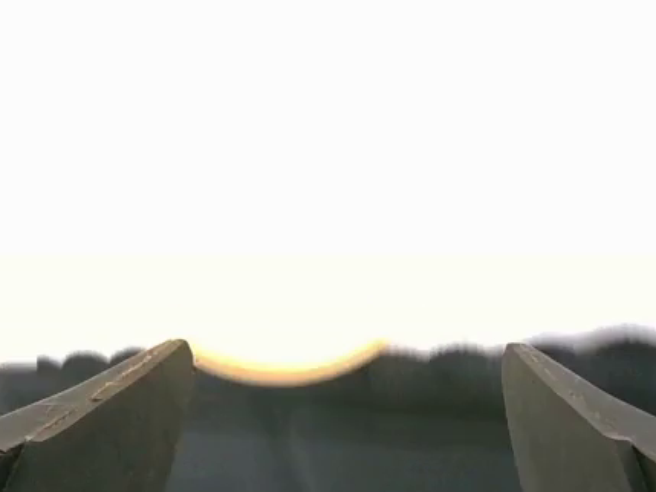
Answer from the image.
please estimate depth for the spot at <72, 417>
Reply in plain English. Depth: 9.6 centimetres.
What's the z-distance of the spot at <302, 203> from the camera? Reply in plain English. The depth is 25.7 centimetres.
Distance of the spot at <647, 428> from the lens? Reply in plain English. Roughly 8.5 centimetres from the viewpoint.
Can you tell how far the spot at <353, 121> is from the camera? Reply in plain English. Depth: 23.8 centimetres.
I want the one farther from the camera, the spot at <407, 16> or the spot at <262, 291>. Reply in plain English. The spot at <262, 291> is farther.
From where this photo was taken, how far away is the spot at <445, 52>? Reply in plain English. It's 21.7 centimetres away.
